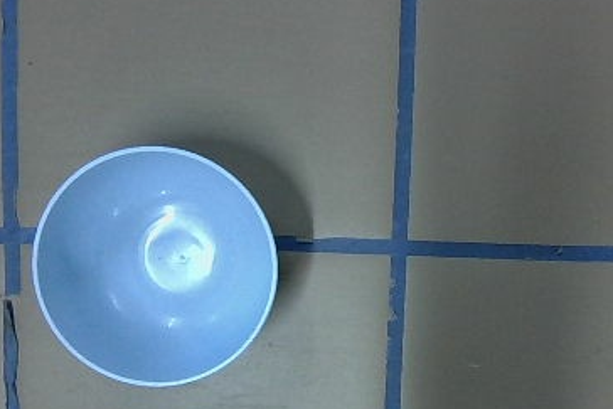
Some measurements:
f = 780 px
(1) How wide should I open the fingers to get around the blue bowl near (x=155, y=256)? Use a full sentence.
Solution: Measured across, the blue bowl near (x=155, y=256) comes to 13.7 cm.
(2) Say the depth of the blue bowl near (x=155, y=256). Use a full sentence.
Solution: Seen from the camera, the blue bowl near (x=155, y=256) lies at a depth of 49.1 cm.
